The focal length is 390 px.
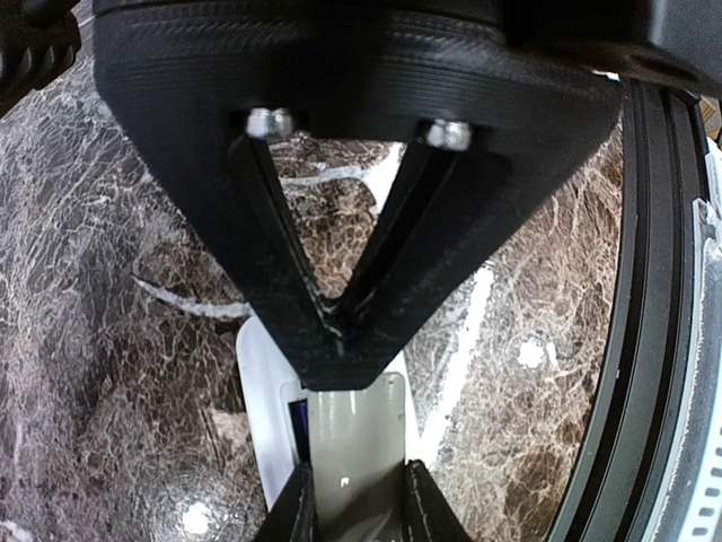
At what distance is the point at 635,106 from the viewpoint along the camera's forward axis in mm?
177

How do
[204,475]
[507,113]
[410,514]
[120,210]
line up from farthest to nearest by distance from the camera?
1. [120,210]
2. [204,475]
3. [410,514]
4. [507,113]

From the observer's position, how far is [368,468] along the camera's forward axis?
0.086 m

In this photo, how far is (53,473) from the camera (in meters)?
0.103

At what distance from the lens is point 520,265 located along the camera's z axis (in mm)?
141

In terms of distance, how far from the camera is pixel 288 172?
0.142 metres

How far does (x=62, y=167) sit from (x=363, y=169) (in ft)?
0.442

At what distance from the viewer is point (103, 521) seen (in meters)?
0.101

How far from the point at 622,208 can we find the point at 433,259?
0.502 feet

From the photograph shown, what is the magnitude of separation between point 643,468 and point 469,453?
91 mm

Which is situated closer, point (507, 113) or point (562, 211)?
point (507, 113)

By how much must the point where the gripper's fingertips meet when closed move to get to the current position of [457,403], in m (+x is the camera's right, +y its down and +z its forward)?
(0.034, -0.009, 0.033)

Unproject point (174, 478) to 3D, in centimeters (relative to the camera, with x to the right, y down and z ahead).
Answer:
(-6.0, 7.0, 10.9)

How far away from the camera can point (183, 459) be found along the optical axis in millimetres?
112

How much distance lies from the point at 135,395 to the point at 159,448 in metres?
0.020

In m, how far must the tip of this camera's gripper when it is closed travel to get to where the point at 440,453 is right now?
0.040

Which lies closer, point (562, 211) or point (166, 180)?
point (166, 180)

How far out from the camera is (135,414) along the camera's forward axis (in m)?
0.114

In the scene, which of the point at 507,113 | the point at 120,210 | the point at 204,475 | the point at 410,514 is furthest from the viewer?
the point at 120,210

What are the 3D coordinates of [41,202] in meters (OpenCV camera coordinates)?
(-0.136, -0.031, 0.130)

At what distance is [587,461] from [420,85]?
0.154 metres

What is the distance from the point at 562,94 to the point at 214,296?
0.119m

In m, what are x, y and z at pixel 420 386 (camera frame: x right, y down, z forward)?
(0.023, 0.038, 0.126)

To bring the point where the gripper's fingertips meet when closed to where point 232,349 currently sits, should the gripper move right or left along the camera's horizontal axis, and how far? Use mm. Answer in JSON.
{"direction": "left", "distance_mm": 42}

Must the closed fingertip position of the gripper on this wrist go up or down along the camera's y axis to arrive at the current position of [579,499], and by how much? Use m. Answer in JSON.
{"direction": "down", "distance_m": 0.036}

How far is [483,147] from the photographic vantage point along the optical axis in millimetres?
43

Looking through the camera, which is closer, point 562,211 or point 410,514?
point 410,514
